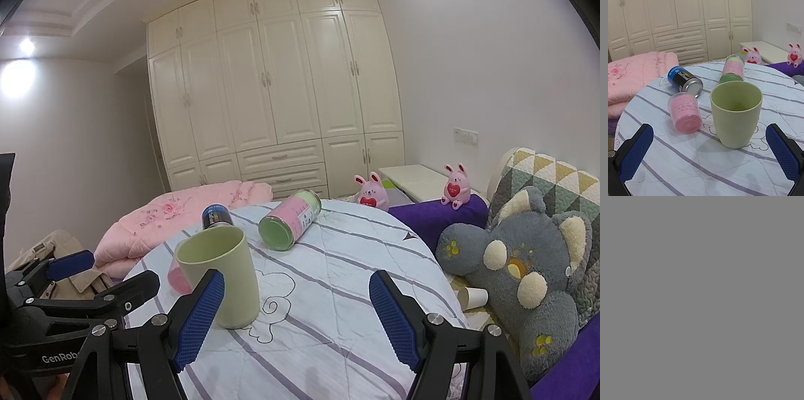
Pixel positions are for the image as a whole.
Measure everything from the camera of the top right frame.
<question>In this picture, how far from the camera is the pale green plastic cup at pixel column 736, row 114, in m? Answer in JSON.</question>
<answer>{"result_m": 0.169}</answer>
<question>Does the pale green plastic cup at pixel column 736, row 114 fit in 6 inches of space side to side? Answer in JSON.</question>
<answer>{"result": true}</answer>
